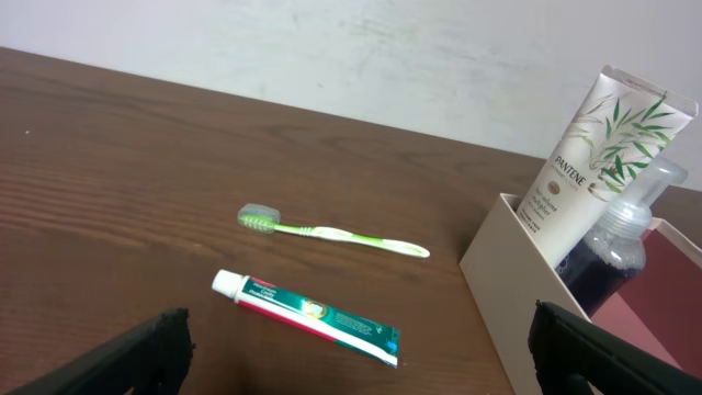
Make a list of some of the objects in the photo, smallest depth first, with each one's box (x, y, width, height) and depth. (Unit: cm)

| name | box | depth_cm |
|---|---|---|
| white Pantene tube | [517, 66, 181, 202] | 22.3 |
| clear pump bottle | [555, 156, 132, 160] | 25.5 |
| toothpaste tube | [212, 270, 187, 98] | 25.9 |
| white box | [460, 194, 242, 200] | 28.4 |
| green white toothbrush | [238, 204, 192, 54] | 33.2 |

